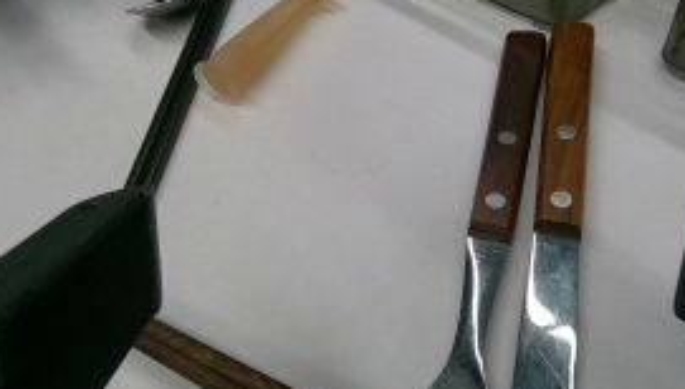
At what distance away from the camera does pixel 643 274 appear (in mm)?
151

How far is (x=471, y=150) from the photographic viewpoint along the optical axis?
0.189 m

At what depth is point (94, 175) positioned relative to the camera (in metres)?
0.212

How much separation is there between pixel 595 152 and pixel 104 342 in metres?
0.160

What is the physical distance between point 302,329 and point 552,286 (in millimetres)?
70

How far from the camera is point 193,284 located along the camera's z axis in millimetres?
172

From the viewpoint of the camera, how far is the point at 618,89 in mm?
197

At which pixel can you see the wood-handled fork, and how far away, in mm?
(484, 241), 160 mm

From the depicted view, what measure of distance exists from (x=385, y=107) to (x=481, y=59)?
46 mm

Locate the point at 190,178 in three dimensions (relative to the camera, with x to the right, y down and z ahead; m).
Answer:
(-0.055, -0.006, 0.202)

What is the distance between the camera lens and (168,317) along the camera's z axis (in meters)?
0.166

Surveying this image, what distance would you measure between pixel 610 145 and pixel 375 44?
0.106m

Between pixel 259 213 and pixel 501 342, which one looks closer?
pixel 501 342

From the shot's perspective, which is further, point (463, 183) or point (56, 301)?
point (463, 183)

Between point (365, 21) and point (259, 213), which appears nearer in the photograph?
point (259, 213)

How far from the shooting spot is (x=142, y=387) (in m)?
0.154

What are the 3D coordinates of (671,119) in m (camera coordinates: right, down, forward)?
(0.114, -0.026, 0.184)

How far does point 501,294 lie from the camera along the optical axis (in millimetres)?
153
